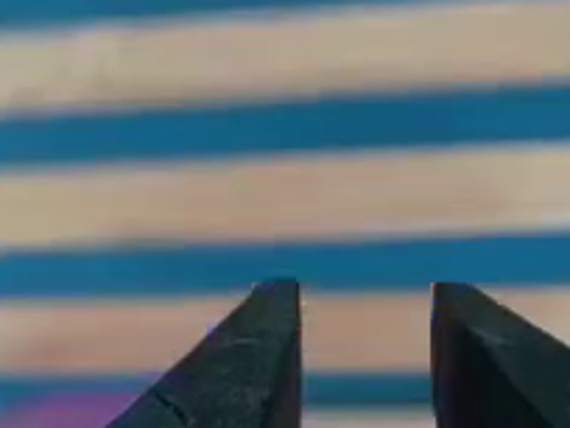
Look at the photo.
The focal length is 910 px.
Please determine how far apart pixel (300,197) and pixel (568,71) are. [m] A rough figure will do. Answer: 0.05 m
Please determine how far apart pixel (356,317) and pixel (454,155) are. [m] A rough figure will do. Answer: 0.04 m
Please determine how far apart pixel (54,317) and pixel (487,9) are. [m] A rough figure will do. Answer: 0.11 m
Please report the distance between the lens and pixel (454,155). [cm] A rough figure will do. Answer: 17 cm
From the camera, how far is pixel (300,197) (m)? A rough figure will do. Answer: 0.17 m
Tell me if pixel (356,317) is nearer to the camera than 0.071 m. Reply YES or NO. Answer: NO
